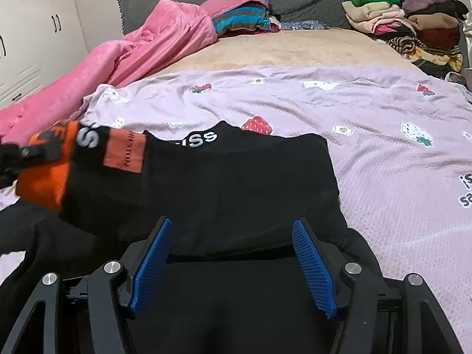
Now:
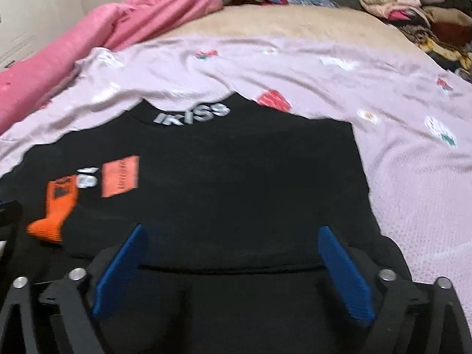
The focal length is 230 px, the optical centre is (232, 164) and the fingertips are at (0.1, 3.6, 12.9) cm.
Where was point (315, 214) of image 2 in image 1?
[292, 214]
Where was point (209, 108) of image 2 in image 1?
[201, 136]
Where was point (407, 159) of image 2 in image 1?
[378, 163]
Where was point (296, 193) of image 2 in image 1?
[273, 197]
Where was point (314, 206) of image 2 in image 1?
[288, 207]
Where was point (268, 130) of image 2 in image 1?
[252, 148]
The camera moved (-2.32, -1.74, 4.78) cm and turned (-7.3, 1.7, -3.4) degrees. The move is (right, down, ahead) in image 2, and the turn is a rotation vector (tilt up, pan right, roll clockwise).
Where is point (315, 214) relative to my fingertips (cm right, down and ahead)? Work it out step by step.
Match in image 1: (292, 214)
Lens distortion: too large to triangulate
Depth by eye ≈ 17.2 cm
Right of the camera ≈ 6.6 cm
Down from the camera ≈ 4.0 cm
From the fingertips = (right, down, depth) - fingertips = (6.6, 4.0, 17.2) - (0.1, 3.6, 12.9) = (6.5, 0.4, 4.3) cm
Between the fingers? no
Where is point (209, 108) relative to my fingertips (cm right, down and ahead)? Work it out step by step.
Match in image 1: (201, 136)
Lens distortion: small
Without the rotation = (201, 136) rotated by (7.3, -1.7, 3.4) degrees = (196, 103)
Disparity in x = 196 - 209 = -13 px
Pixels from centre = 196 - 232 = -36 px
Depth = (focal length · move right - pixels from centre · move ahead) / disparity = (230 · (-2.32) - (-36) · 4.78) / (-13) = (-533.6 - (-172.08)) / (-13) = -361.52 / (-13) = 27.8 cm
Right of the camera ≈ -2.9 cm
Down from the camera ≈ -6.9 cm
From the fingertips = (right, down, depth) - fingertips = (-2.9, -6.9, 27.8) - (0.1, 3.6, 12.9) = (-3.0, -10.5, 14.9) cm
Between the fingers? no
